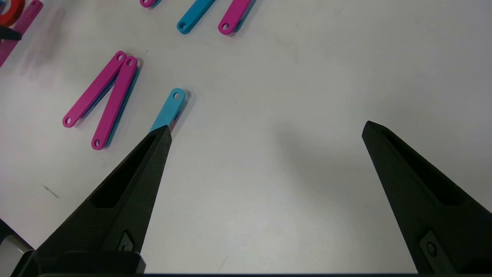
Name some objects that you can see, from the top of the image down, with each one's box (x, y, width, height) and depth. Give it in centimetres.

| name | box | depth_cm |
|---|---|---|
| magenta plastic strip | [218, 0, 35, 35] | 29.2 |
| magenta plastic strip | [63, 51, 63, 77] | 33.1 |
| magenta plastic strip | [91, 56, 47, 94] | 32.1 |
| blue plastic strip | [150, 88, 36, 44] | 29.4 |

